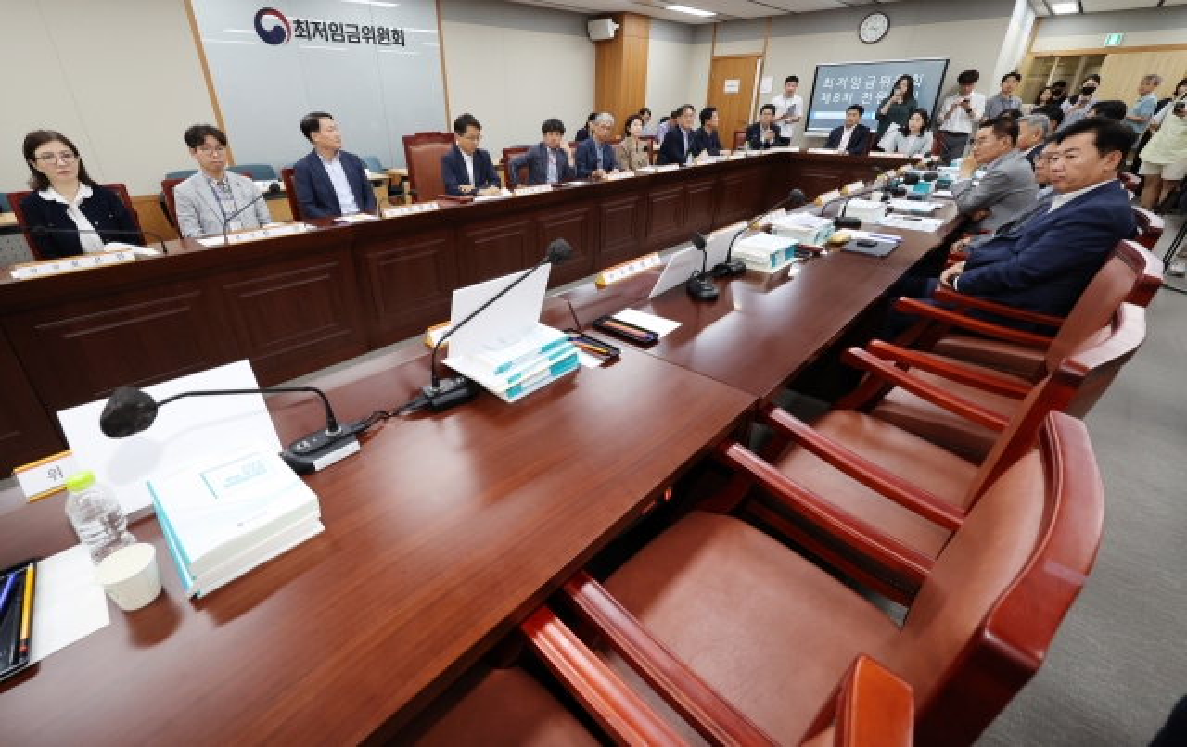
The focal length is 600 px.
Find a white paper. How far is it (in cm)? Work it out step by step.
Pixel: (171, 432)
Edges: (78, 464), (314, 395)
Span in the image = sqrt((314 - 78)**2 + (464 - 395)**2) = 246 px
Actual span ~ 35.5 cm
Distance from the camera = focal length * actual span / span in the image = 600 * 35.5 / 246 = 86.6 cm
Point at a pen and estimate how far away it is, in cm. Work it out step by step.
Pixel: (26, 612)
Edges: (23, 655), (30, 564)
Span in the image = sqrt((30 - 23)**2 + (655 - 564)**2) = 91 px
Actual span ~ 11.1 cm
Distance from the camera = focal length * actual span / span in the image = 600 * 11.1 / 91 = 73.2 cm
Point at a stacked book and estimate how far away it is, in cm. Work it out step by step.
Pixel: (232, 516)
Edges: (165, 536), (310, 490)
Span in the image = sqrt((310 - 165)**2 + (536 - 490)**2) = 152 px
Actual span ~ 20.5 cm
Distance from the camera = focal length * actual span / span in the image = 600 * 20.5 / 152 = 80.9 cm
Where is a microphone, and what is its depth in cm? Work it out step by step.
Pixel: (293, 455)
Edges: (104, 406), (357, 442)
Span in the image = sqrt((357 - 104)**2 + (442 - 406)**2) = 256 px
Actual span ~ 40.7 cm
Distance from the camera = focal length * actual span / span in the image = 600 * 40.7 / 256 = 95.4 cm
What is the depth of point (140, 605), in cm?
75.0
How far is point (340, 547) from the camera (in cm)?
84.0
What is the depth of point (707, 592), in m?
0.98
